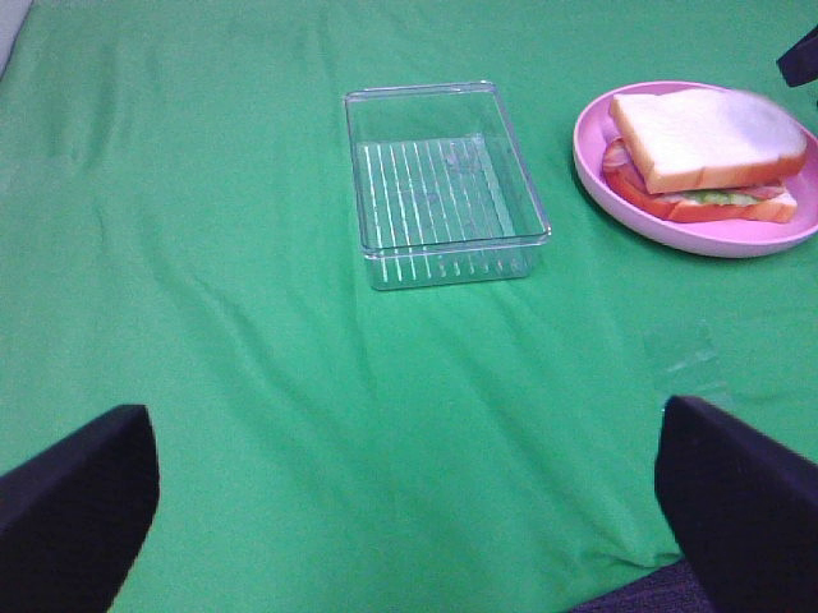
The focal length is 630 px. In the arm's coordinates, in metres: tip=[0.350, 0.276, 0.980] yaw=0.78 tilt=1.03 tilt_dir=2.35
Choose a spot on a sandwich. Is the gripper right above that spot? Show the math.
Sandwich: pixel (697, 153)
Going straight down, the gripper lands: below the picture
Error right in the picture ~ 0.227 m
Error up in the picture ~ 0.327 m
Picture right, in the arm's axes = (cos(yaw), sin(yaw)) = (cos(0.78), sin(0.78)) = (0.711, 0.703)
Picture up, in the arm's axes = (-sin(yaw), cos(yaw)) = (-0.703, 0.711)
Move = error right * picture right + error up * picture up = 0.227 * (0.711, 0.703) + 0.327 * (-0.703, 0.711) = (-0.068, 0.392) m
Goal = tip + move = (0.350, 0.276) + (-0.068, 0.392) = (0.282, 0.668) m
Distance to move = sqrt((-0.068)**2 + 0.392**2) = 0.398 m
Lined up (within 0.02 m)? 0.398 >= 0.02, so no
